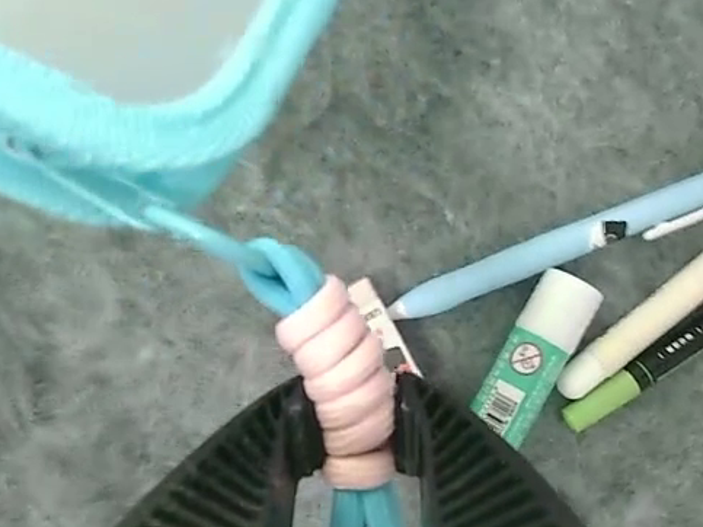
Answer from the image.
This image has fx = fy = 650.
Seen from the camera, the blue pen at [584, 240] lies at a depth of 21.6 cm.
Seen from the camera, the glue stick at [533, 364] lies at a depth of 20.3 cm.
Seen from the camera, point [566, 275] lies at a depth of 20.8 cm.
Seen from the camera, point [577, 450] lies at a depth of 21.7 cm.
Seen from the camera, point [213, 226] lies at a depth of 22.7 cm.
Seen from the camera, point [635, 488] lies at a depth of 21.6 cm.
